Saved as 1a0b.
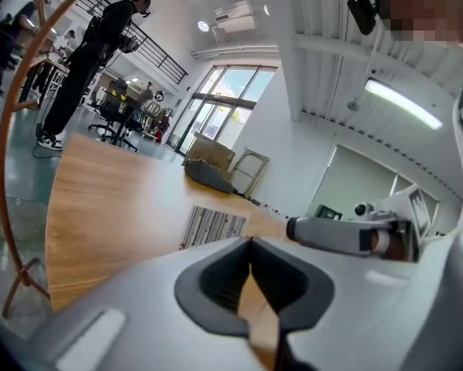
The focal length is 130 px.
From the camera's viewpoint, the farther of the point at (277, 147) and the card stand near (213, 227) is the point at (277, 147).
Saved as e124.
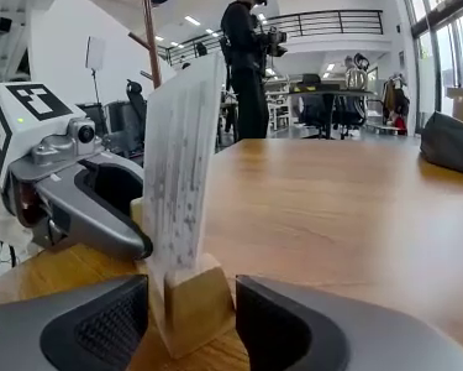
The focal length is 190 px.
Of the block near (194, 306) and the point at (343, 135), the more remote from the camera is the point at (343, 135).
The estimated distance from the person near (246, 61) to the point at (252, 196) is 153 centimetres.
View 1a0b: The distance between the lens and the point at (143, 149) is 303 centimetres.
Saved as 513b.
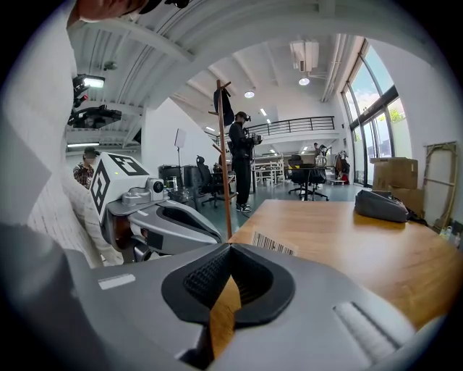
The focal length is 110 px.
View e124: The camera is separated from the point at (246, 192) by 30 centimetres.
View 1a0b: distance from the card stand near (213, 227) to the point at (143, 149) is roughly 376 centimetres
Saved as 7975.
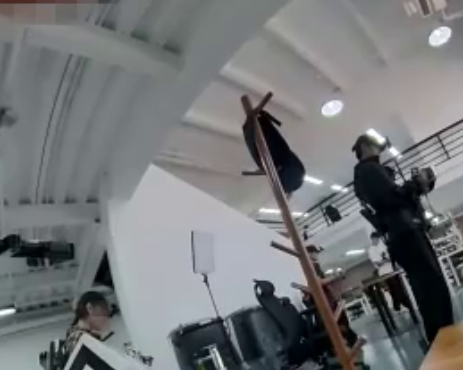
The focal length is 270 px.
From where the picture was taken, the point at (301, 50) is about 517 centimetres away.
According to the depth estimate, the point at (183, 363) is 234 centimetres from the camera.
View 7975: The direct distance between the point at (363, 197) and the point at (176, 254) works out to 237 centimetres.
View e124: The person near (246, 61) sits 140 centimetres from the camera.
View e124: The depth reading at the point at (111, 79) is 266 centimetres.
